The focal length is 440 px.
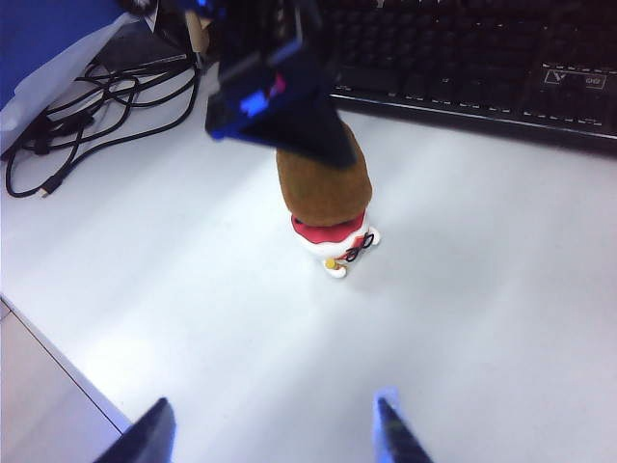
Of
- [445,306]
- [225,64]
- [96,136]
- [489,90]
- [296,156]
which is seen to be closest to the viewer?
[225,64]

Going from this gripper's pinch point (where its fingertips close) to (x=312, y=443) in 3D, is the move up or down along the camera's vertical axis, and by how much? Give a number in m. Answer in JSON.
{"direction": "down", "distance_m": 0.087}

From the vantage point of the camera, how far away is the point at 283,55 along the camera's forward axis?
149 mm

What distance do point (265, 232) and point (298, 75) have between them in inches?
8.42

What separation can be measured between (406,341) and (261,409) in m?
0.101

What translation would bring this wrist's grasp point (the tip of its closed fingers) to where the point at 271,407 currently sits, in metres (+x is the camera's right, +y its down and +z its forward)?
(-0.018, 0.073, 0.178)

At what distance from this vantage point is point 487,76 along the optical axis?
365 mm

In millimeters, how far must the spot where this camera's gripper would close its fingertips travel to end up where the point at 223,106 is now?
121

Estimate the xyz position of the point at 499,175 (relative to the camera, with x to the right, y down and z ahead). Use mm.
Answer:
(148, -44, 350)

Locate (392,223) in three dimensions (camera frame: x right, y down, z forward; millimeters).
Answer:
(61, -5, 341)

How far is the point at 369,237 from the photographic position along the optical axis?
0.305 meters

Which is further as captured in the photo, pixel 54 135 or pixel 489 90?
pixel 54 135

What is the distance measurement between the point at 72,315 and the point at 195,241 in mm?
108

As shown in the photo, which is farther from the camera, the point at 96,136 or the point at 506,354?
the point at 96,136

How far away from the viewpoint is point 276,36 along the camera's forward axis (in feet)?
0.500

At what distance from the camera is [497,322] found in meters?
0.280

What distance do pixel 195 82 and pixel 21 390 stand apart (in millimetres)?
1162

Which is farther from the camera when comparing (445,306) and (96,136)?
(96,136)

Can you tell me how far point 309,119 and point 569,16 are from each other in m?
0.308

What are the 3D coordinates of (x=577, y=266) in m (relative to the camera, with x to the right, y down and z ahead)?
(0.175, 0.024, 0.292)

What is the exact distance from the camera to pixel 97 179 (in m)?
0.441

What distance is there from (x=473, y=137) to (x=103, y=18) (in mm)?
512

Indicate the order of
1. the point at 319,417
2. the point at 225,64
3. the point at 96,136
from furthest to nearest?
the point at 96,136 → the point at 319,417 → the point at 225,64

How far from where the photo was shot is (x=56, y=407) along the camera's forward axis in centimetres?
117.3

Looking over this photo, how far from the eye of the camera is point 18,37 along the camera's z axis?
51.4cm

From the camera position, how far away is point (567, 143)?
34.9 centimetres

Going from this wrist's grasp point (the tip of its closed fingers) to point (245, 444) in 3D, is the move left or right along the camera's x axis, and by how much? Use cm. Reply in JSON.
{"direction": "left", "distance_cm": 3.2}
